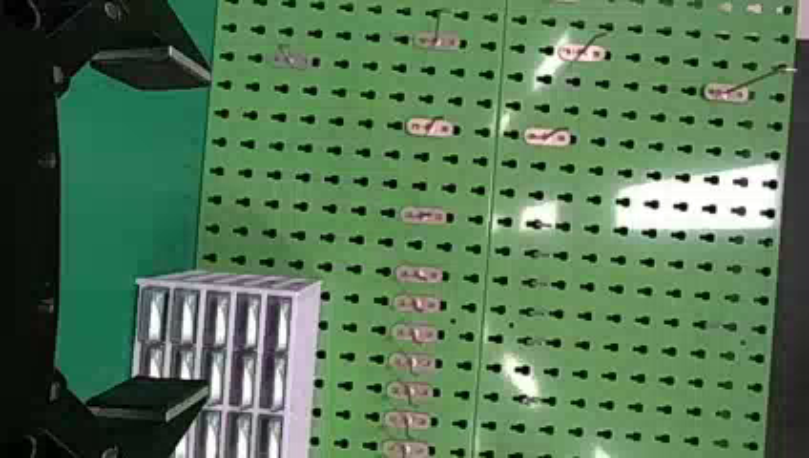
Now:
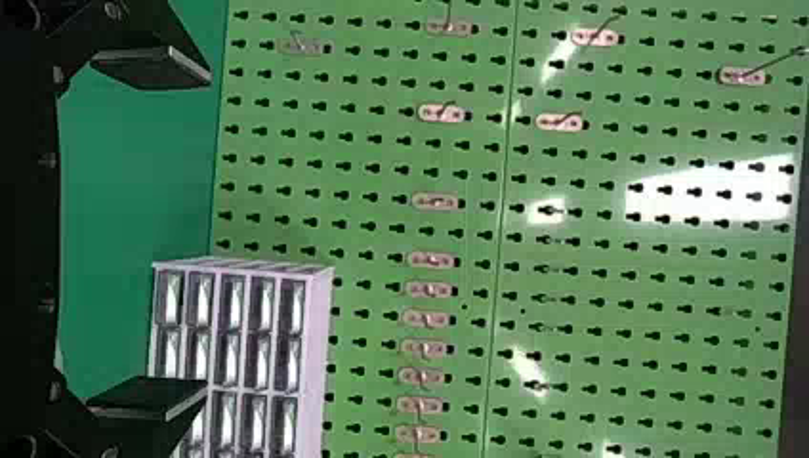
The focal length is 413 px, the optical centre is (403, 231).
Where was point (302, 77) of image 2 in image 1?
[290, 90]
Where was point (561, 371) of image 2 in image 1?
[550, 385]
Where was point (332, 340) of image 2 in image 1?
[320, 355]
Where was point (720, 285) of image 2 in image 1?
[706, 299]
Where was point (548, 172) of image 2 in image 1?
[536, 186]
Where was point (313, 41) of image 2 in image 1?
[302, 54]
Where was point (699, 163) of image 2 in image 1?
[685, 178]
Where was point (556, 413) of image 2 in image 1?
[544, 427]
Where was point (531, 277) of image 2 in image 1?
[519, 291]
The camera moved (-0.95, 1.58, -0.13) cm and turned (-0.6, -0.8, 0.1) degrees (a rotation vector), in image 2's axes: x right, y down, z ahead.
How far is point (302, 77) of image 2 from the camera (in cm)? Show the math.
In image 1: (290, 90)
Lens distortion: small
Corrected for the turn = (290, 90) rotated by (0.6, 0.8, -0.1) degrees = (296, 86)
Parallax in y = 86 - 77 = 9 px, too small to triangulate
Depth by eye: about 70.5 cm
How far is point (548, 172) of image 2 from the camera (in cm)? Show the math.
In image 1: (536, 186)
Lens distortion: small
Corrected for the turn = (536, 186) rotated by (0.6, 0.8, -0.1) degrees = (542, 181)
Parallax in y = 181 - 172 = 9 px, too small to triangulate
Depth by eye: about 69.7 cm
